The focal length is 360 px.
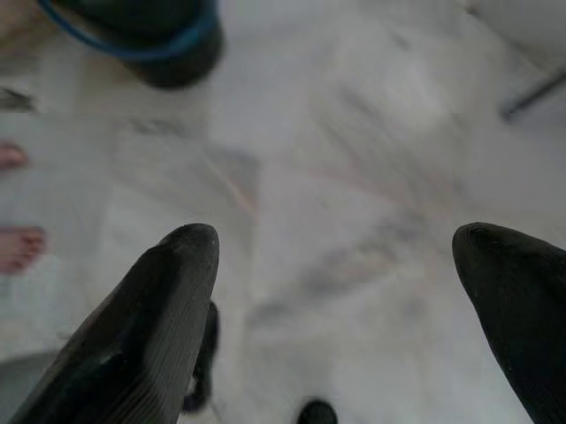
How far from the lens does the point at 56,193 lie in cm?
79.4

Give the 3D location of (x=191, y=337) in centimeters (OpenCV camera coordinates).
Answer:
(-2.0, 2.9, 7.9)

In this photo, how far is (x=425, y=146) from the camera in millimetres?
753

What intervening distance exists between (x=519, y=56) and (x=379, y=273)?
606 millimetres

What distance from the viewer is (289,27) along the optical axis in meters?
0.818

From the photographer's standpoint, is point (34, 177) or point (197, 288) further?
point (34, 177)

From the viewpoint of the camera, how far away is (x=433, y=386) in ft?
1.991

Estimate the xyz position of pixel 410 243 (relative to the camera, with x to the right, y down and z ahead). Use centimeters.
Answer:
(23.9, 6.6, 66.4)

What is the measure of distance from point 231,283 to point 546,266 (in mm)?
638

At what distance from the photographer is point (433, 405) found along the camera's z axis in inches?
23.68

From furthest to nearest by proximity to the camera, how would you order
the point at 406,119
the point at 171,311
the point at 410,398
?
1. the point at 406,119
2. the point at 410,398
3. the point at 171,311

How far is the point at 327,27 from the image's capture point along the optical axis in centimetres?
81.3

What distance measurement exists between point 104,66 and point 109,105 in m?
0.098

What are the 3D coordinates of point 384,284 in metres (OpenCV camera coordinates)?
(0.186, 0.140, 0.647)

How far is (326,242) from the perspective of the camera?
67.3 cm

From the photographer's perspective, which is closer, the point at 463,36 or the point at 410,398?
the point at 410,398

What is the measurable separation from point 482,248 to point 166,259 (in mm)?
71

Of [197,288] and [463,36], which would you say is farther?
[463,36]

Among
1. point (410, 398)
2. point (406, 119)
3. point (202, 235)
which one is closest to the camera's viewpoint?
point (202, 235)

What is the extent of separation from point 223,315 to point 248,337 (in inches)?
2.44

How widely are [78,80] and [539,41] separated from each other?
1.063m

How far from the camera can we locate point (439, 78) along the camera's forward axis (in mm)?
800

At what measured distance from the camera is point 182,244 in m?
0.079
